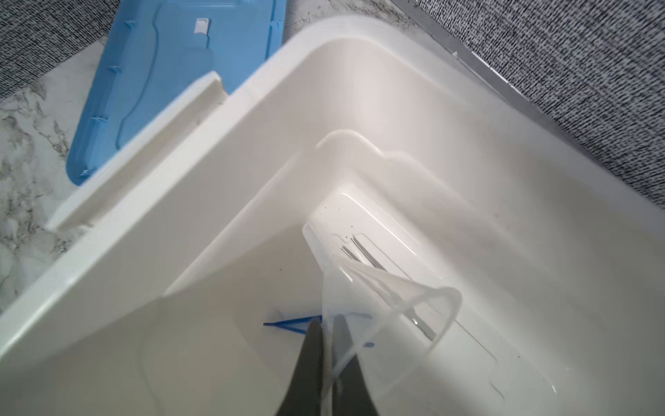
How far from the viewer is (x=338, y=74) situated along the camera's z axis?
12.6 centimetres

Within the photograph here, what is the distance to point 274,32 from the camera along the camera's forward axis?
1.068ft

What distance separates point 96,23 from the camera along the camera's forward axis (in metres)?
0.388

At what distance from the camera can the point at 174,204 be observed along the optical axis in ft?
0.343

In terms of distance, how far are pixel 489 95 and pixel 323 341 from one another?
11.8cm

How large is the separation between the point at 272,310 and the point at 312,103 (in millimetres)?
200

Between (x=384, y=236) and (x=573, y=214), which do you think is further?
(x=384, y=236)

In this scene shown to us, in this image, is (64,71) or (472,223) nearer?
(472,223)

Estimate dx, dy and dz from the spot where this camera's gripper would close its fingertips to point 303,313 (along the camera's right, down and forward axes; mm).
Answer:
(-19, 60, 147)

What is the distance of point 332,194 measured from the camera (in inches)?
10.36

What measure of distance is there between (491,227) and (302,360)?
13.3cm

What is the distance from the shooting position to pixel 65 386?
0.103m

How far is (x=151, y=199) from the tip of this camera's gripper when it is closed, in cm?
8.6

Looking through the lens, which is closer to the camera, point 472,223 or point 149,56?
point 472,223

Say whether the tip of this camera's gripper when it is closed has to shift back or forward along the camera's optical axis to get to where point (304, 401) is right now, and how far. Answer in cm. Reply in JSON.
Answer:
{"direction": "back", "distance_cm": 3.6}

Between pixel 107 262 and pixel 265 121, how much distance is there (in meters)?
0.088

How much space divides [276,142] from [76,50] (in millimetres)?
518

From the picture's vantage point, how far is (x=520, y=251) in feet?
0.454

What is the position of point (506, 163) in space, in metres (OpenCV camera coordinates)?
(0.083, -0.015, 0.106)

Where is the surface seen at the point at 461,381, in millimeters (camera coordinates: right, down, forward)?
(129, 159, 217)

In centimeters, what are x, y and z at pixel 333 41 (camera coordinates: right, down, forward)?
(0.5, -7.1, 11.2)

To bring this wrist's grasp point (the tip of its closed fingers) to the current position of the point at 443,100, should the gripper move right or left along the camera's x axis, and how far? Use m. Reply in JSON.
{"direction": "right", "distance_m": 0.056}

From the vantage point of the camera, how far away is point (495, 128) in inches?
3.90

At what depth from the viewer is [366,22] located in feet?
0.370

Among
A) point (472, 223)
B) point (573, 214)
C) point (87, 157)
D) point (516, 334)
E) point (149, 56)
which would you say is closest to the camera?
point (573, 214)

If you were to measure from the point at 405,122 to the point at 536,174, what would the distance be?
6.3cm

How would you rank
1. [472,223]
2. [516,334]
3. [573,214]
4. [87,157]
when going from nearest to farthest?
[573,214], [472,223], [516,334], [87,157]
